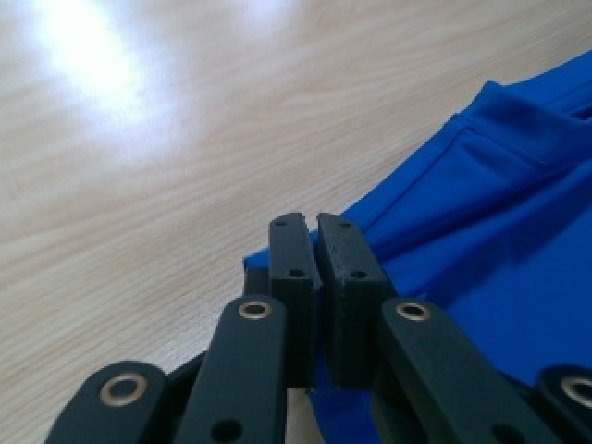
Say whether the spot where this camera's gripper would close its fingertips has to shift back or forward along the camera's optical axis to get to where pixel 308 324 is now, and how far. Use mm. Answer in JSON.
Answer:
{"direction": "back", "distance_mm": 35}

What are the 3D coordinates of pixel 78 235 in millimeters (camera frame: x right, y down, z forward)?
(-88, 6, 158)

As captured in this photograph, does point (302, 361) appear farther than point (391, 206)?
No

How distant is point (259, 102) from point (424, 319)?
0.544 feet

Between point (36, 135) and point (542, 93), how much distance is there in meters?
0.239

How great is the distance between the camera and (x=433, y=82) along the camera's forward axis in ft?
0.725

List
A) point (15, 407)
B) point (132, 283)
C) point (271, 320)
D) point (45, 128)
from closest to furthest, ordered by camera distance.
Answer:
point (271, 320)
point (15, 407)
point (132, 283)
point (45, 128)

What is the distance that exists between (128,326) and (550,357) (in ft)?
0.435

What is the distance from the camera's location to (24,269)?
14.8 centimetres

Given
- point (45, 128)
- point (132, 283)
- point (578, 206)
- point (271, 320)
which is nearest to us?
point (271, 320)

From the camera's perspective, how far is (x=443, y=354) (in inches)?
2.41

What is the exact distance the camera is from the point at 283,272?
8.0 cm

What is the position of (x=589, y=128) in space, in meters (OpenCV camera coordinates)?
(0.120, -0.038, 0.170)

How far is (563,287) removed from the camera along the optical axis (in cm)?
14.3

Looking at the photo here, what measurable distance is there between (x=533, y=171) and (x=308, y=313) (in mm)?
134

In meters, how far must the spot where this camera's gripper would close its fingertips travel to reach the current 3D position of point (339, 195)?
0.063

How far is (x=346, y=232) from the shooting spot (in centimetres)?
9.8

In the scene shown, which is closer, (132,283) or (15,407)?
(15,407)

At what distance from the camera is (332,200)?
0.560 ft

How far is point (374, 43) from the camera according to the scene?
244mm

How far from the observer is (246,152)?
0.187 meters

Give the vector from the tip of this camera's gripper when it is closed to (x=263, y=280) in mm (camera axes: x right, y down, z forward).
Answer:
(-11, 5, -26)

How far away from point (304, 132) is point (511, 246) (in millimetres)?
102

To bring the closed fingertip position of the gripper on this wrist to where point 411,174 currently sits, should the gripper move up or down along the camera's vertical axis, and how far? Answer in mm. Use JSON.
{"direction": "up", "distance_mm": 26}

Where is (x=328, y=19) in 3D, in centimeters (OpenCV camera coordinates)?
(2.1, -13.2, 26.1)

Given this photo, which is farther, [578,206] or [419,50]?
[419,50]

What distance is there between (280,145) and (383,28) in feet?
0.407
